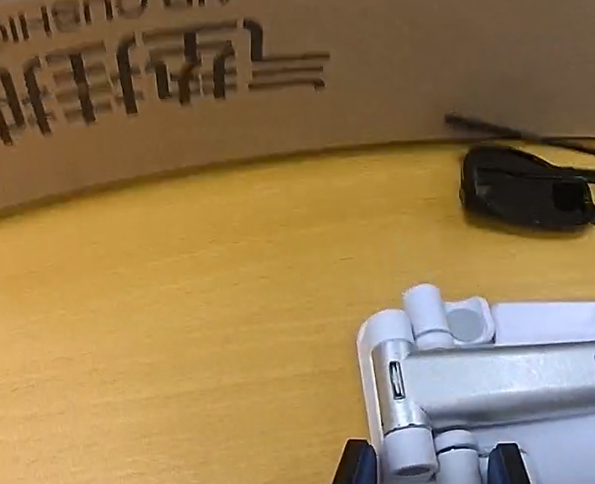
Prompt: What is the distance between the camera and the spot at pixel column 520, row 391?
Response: 11.3 centimetres.

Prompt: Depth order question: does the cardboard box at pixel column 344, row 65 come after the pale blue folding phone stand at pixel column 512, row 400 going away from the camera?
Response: Yes.

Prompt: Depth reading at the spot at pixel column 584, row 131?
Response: 22.1 centimetres.

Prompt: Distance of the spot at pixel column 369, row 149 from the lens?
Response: 21.3 centimetres.

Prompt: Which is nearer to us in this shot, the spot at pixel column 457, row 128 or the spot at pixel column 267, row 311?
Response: The spot at pixel column 267, row 311.

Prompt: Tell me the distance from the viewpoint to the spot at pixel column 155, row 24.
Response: 14.7 centimetres.

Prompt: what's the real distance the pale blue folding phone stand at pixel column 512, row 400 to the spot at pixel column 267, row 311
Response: 7.9 centimetres.

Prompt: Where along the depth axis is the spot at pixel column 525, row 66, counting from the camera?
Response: 18.5 centimetres.

